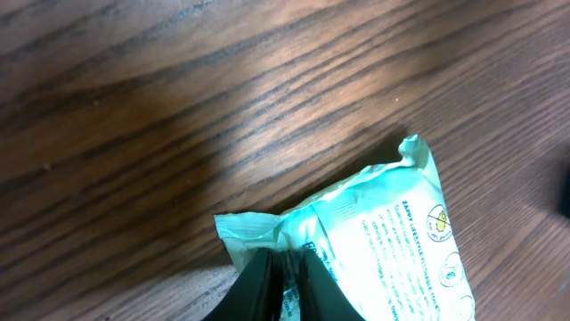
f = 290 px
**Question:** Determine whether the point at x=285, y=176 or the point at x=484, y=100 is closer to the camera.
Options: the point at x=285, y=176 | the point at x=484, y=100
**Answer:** the point at x=285, y=176

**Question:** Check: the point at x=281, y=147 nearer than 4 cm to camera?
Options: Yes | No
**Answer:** No

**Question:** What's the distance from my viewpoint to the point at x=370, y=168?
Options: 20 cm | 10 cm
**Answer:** 10 cm

